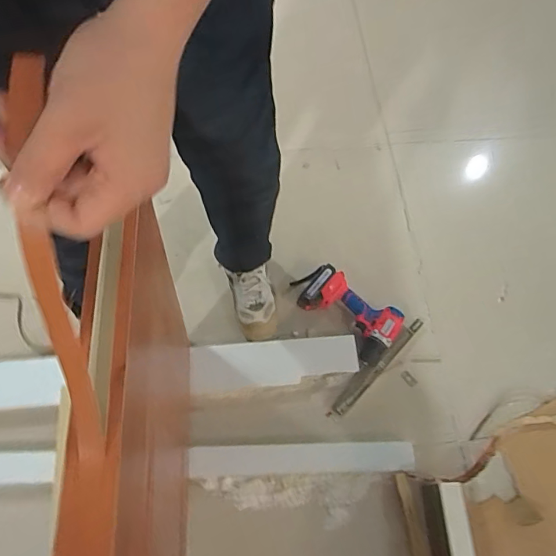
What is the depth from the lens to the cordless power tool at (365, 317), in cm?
108.8
